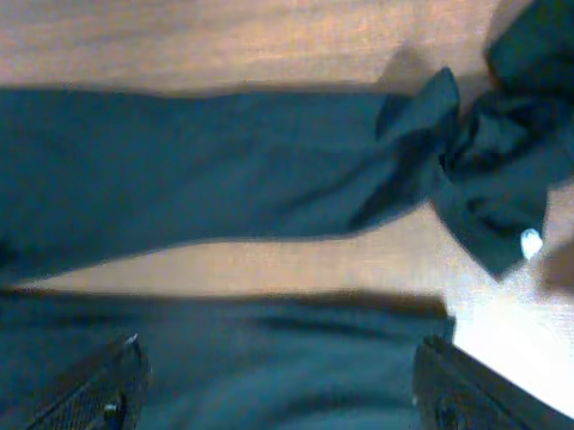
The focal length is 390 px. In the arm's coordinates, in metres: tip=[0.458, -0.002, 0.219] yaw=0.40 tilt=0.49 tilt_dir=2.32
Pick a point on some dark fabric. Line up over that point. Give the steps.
Dark fabric: pixel (280, 363)
Where the gripper would land: (329, 265)
Gap right in the picture ~ -0.039 m
Gap up in the picture ~ -0.081 m
Picture right, in the arm's axes = (cos(yaw), sin(yaw)) = (cos(0.40), sin(0.40)) = (0.921, 0.389)
Picture up, in the arm's axes = (-sin(yaw), cos(yaw)) = (-0.389, 0.921)
Move = gap right * picture right + gap up * picture up = -0.039 * (0.921, 0.389) + (-0.081) * (-0.389, 0.921) = (-0.004, -0.090) m
Target = tip + move = (0.458, -0.002) + (-0.004, -0.090) = (0.454, -0.092) m
Length of the move = sqrt((-0.004)**2 + (-0.090)**2) = 0.090 m
Lined up before moving (within 0.02 m)? 0.090 >= 0.02, so no
